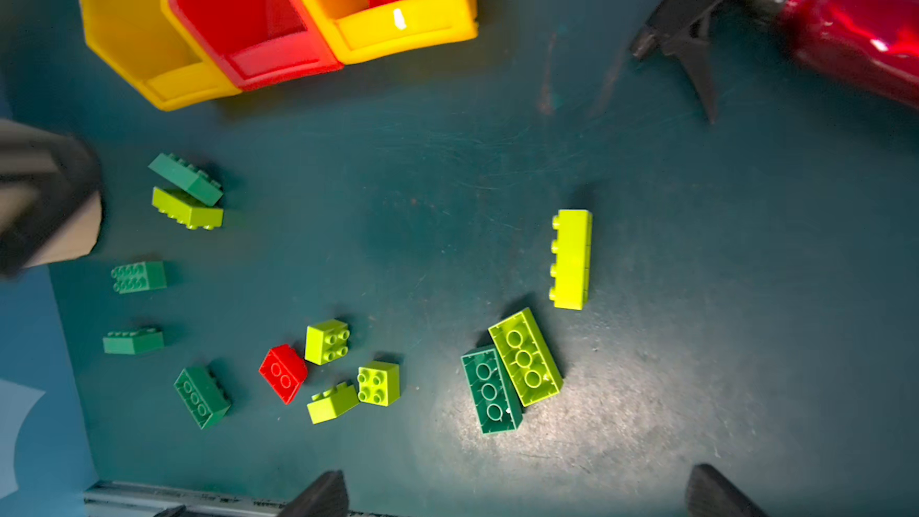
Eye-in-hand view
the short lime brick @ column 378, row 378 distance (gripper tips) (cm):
25.1
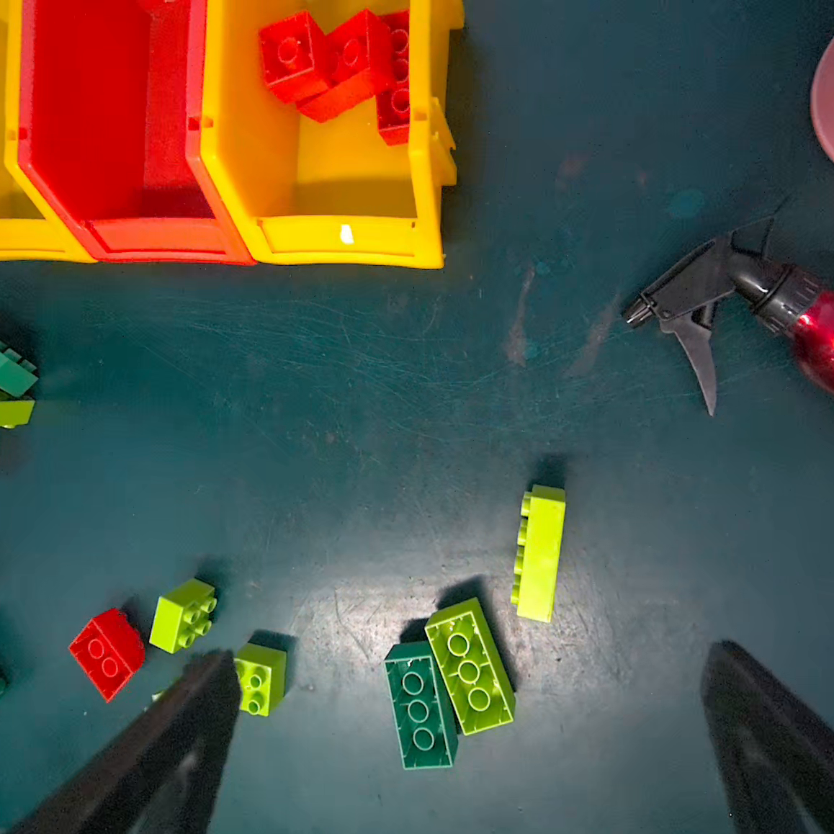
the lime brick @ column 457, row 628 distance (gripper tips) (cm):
21.0
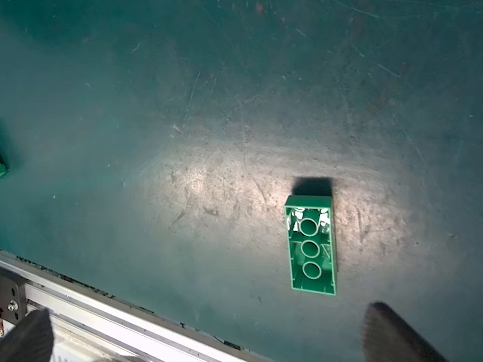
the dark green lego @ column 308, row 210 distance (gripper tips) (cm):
17.0
